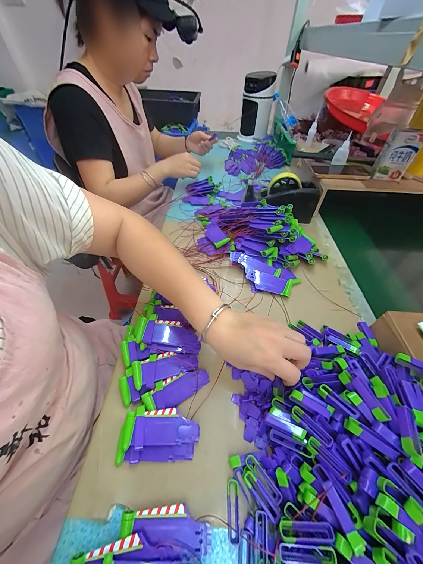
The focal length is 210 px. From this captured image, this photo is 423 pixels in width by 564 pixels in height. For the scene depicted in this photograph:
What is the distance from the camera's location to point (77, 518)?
223 millimetres

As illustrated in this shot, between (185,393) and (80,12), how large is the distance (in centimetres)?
84.6

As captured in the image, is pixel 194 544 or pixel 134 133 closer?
pixel 194 544

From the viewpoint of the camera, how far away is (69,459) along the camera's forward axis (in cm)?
26.4

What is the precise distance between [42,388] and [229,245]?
0.400 metres

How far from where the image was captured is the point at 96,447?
0.262m

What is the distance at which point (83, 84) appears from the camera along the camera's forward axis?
21.19 inches

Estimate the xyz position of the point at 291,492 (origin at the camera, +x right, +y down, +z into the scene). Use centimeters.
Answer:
(8.3, 21.8, 22.1)

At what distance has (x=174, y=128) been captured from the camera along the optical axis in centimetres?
114.5

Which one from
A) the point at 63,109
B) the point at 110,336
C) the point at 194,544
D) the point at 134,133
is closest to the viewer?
the point at 194,544

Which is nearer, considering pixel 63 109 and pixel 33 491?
pixel 33 491

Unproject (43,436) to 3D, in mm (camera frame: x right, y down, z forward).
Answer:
(-188, 173, 238)

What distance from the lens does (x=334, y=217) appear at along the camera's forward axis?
0.727 m

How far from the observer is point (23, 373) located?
19.1 centimetres

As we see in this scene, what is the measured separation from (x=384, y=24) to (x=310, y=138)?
33.5 cm

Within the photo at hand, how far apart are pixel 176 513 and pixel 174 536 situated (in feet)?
0.053

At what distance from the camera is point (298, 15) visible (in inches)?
29.53

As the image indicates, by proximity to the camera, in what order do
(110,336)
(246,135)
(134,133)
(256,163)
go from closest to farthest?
(110,336)
(134,133)
(256,163)
(246,135)

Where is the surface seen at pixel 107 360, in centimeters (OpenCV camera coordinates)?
(-20.0, 15.1, 41.2)

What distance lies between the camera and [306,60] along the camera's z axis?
5.721 ft

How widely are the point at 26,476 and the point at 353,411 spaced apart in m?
0.362

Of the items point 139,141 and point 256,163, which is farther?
point 256,163

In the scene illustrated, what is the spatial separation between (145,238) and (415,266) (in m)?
0.787
